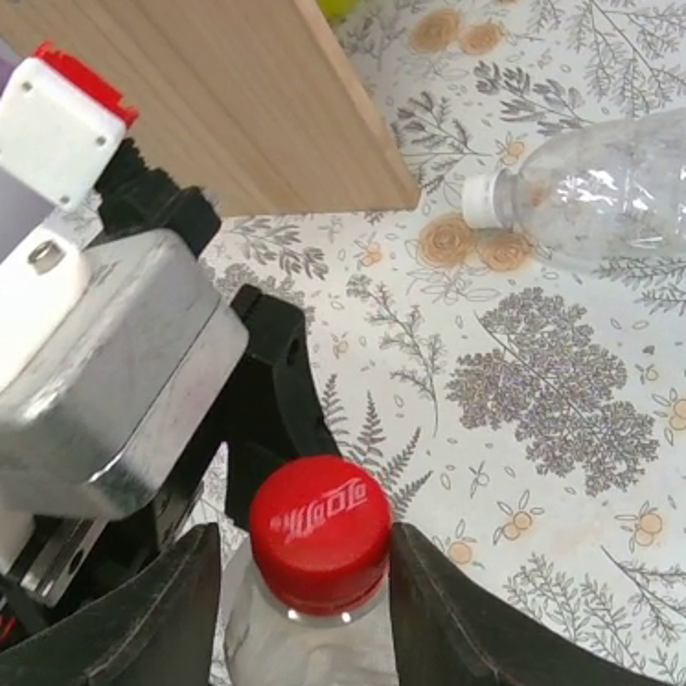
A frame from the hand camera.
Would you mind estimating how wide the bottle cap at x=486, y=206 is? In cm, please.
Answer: Looks like 2.5 cm.
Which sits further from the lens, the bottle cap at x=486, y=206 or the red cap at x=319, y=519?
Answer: The bottle cap, by depth.
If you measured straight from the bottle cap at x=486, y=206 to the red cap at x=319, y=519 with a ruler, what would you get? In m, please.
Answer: roughly 0.313 m
